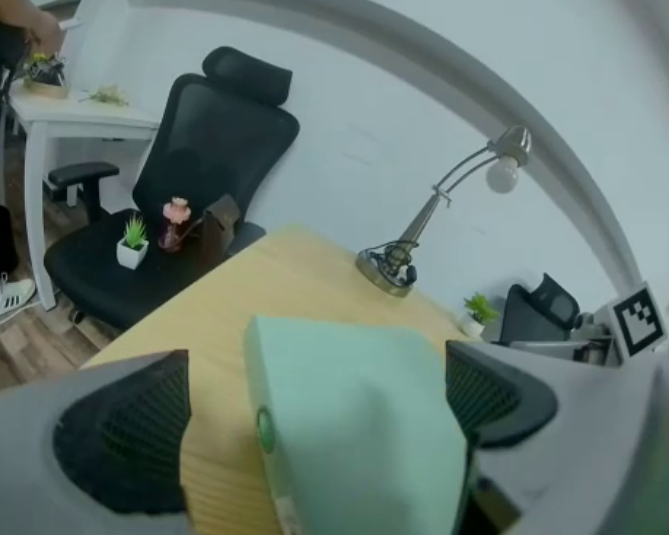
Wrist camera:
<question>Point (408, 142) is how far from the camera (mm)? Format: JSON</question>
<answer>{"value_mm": 745}</answer>
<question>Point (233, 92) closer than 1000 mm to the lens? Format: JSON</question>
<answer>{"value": true}</answer>
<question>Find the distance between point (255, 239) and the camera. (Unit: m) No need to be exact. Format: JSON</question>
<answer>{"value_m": 0.55}</answer>
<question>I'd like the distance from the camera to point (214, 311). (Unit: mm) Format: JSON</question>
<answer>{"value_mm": 190}</answer>
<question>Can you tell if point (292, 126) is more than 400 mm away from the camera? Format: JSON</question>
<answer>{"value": true}</answer>
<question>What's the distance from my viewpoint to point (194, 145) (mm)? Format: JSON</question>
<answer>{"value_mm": 620}</answer>
